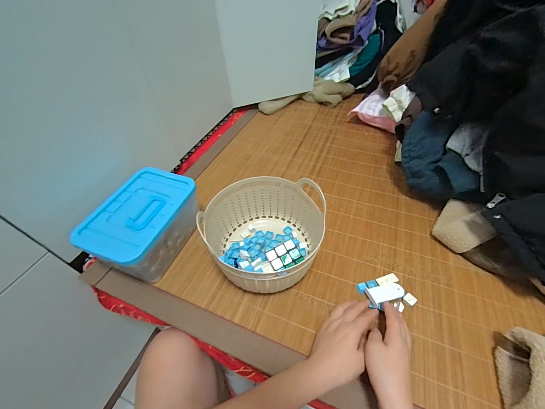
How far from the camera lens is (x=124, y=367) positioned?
72.1 cm

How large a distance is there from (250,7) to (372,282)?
97.5cm

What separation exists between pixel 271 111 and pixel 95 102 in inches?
25.05

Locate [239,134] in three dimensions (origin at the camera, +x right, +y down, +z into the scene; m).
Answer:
(-0.128, -0.273, 0.902)

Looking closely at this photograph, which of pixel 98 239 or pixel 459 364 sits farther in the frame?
pixel 98 239

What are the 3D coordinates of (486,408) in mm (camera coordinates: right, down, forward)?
(310, 295, 336)

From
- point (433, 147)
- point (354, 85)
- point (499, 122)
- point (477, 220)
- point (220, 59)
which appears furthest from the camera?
point (354, 85)

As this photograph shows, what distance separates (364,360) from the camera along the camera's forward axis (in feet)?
1.11

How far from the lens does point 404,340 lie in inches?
13.96

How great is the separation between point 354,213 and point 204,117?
61.7 cm

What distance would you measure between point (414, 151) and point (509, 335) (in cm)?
40.6

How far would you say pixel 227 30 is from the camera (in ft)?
2.69

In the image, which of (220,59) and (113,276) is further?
(220,59)

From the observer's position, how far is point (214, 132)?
0.92m

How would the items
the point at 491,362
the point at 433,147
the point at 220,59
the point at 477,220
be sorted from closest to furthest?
the point at 491,362, the point at 477,220, the point at 433,147, the point at 220,59

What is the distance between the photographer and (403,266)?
0.50 metres

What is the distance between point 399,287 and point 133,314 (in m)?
0.61

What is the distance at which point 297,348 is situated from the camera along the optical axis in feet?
1.33

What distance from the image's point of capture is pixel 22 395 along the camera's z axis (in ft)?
1.70

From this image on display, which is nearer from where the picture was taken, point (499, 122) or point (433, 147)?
point (499, 122)

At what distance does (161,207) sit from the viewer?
0.50 m

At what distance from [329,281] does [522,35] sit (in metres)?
0.51

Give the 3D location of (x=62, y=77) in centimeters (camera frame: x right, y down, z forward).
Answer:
(-38.3, -23.2, 42.3)
